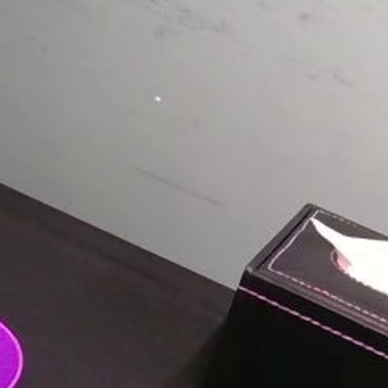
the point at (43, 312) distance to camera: 379 millimetres
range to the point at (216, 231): 752 millimetres
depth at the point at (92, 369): 343 millimetres
